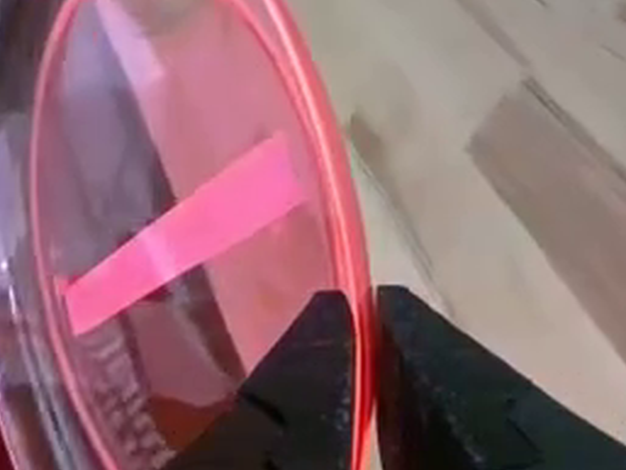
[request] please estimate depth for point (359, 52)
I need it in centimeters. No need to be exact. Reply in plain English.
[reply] The range from the camera to point (359, 52) is 37 centimeters.
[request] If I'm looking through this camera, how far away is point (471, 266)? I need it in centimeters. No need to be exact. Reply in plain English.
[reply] The depth of point (471, 266) is 31 centimeters.
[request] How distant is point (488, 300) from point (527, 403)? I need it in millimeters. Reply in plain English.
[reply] The distance of point (527, 403) from point (488, 300) is about 234 millimeters.
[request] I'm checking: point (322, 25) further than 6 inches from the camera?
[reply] Yes.
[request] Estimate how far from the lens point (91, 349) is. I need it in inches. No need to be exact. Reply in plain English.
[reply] From where the picture was taken, point (91, 349) is about 7 inches away.
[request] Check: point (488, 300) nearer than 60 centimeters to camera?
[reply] Yes.
